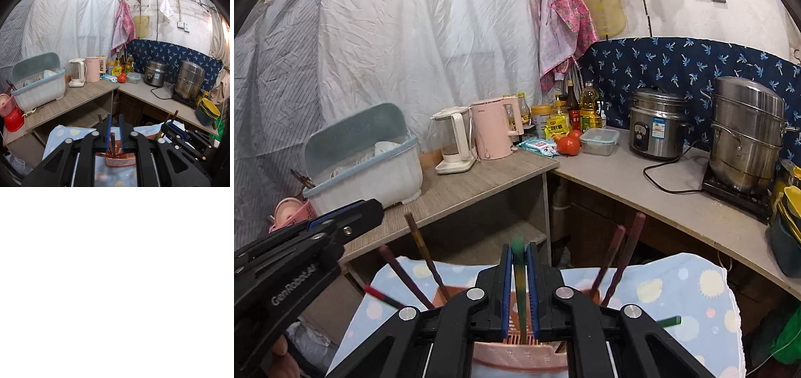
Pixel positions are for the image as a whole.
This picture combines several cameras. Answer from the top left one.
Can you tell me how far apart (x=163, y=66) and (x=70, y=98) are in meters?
0.883

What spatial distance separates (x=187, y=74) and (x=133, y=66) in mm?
674

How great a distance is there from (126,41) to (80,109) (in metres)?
1.096

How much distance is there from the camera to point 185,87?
58.1 cm

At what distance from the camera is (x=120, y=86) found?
2.800ft

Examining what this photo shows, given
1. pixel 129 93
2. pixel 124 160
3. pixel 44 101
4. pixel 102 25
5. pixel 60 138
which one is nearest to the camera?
pixel 124 160

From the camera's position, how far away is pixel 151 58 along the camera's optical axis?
1.068 meters

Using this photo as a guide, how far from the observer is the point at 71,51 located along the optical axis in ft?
2.241

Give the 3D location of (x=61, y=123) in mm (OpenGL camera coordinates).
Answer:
(-529, -294, -719)

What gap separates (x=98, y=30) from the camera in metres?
0.813

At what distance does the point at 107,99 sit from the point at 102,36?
0.747m

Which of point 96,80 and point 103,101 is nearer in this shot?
point 96,80

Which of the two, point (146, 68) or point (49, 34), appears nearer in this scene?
point (49, 34)

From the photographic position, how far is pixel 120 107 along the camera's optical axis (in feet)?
3.459

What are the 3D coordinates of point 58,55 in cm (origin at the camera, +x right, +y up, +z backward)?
(-49.2, 33.4, -60.7)

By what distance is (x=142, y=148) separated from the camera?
0.178 feet

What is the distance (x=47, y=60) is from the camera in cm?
47.2
